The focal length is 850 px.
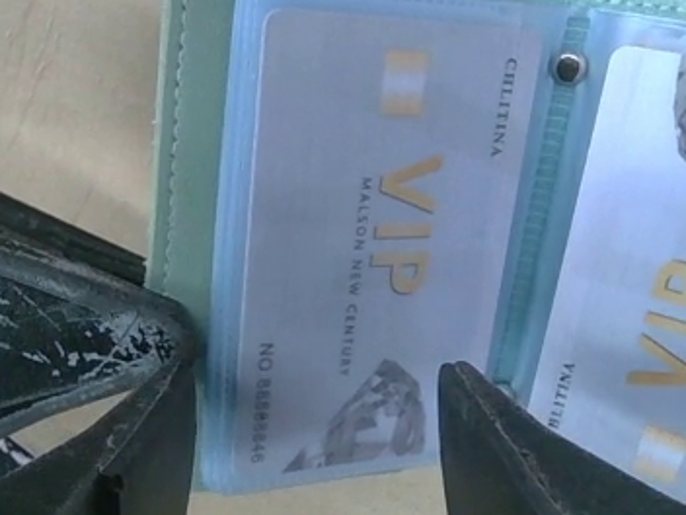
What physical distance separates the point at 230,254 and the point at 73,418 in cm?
15.7

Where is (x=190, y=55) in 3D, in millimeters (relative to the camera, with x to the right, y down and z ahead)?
(-23, -31, 130)

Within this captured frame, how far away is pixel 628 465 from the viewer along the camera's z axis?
0.548 feet

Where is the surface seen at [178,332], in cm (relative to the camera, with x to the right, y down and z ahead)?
(-2.8, 1.3, 14.3)

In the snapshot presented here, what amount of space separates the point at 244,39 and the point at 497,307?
74 mm

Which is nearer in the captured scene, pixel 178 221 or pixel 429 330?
pixel 178 221

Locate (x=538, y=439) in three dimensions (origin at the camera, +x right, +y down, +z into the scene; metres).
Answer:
(0.024, 0.023, 0.104)

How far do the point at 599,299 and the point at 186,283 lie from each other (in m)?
0.079

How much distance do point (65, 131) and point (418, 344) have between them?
0.134 m

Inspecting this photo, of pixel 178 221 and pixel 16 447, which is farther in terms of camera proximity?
pixel 16 447

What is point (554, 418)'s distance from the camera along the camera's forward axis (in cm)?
17.3

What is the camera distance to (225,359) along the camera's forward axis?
148 millimetres

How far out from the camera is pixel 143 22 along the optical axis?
0.718 ft

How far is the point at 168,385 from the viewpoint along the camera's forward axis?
0.418 ft

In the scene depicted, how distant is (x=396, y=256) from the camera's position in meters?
0.154

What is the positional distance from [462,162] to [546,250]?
1.08 inches

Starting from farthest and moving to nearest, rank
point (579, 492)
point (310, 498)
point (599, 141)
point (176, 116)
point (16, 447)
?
point (16, 447) > point (310, 498) > point (599, 141) > point (176, 116) > point (579, 492)

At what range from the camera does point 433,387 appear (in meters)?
0.168

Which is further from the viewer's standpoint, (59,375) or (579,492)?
(59,375)

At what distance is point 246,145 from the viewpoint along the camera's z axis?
0.444 ft

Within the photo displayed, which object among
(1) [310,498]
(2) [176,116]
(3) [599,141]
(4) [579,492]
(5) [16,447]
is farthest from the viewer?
(5) [16,447]

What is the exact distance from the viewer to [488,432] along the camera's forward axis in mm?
108

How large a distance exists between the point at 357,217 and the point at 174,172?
32 mm
